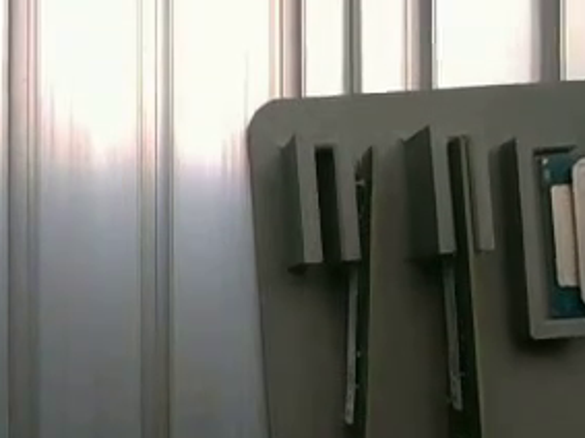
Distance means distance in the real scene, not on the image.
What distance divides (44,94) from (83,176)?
0.028 m

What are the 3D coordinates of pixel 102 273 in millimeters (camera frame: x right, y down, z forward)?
(-57, 16, 238)

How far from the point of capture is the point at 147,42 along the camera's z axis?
24.8cm

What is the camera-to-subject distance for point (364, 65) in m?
0.257

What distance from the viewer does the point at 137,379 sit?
236mm

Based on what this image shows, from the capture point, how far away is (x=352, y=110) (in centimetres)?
24.7

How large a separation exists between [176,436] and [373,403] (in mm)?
58

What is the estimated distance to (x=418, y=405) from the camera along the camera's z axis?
0.239 metres

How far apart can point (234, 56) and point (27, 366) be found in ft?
0.367

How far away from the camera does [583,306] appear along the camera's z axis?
24.0 centimetres

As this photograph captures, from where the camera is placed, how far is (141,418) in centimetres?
23.5

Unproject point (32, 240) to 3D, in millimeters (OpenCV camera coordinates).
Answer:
(-78, 6, 236)

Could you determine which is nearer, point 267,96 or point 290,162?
point 290,162

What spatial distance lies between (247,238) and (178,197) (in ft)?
0.078

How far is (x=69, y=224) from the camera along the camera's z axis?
9.37 inches

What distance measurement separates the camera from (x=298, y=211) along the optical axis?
22.1 centimetres

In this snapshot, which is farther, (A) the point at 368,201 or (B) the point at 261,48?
(B) the point at 261,48

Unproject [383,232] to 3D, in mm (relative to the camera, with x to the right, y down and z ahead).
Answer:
(26, 4, 243)

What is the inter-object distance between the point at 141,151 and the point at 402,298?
88 mm

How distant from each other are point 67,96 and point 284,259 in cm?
8.1
